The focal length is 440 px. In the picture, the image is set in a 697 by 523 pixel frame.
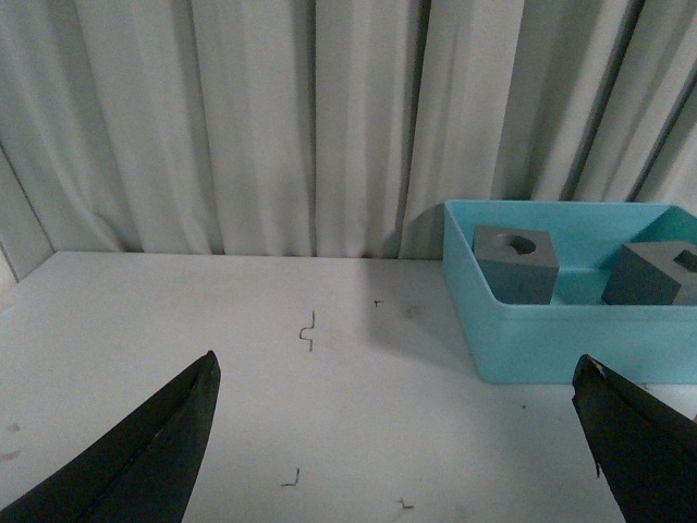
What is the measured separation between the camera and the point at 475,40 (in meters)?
0.459

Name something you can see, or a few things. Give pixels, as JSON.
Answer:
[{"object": "box", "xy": [566, 328]}]

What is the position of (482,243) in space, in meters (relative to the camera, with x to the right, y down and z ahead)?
(0.158, -0.028, 0.508)

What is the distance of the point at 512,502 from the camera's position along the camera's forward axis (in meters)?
0.329

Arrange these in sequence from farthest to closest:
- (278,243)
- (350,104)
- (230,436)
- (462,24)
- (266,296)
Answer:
(278,243), (266,296), (350,104), (462,24), (230,436)

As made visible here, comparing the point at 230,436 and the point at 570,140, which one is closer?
the point at 230,436

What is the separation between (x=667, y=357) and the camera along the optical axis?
40.9 centimetres

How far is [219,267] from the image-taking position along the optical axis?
1.995 feet

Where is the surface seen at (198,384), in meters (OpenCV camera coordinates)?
(-0.030, 0.024, 0.088)

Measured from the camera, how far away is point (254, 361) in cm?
45.5

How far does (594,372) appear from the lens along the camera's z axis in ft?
0.304

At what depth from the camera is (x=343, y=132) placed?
51.8 centimetres

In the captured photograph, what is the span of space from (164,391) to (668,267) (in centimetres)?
54.7

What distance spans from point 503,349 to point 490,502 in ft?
0.434

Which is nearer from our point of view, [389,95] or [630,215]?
[389,95]

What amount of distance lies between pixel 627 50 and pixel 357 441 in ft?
1.695

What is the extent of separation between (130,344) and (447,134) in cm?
43.2

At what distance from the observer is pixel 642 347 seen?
39.9cm
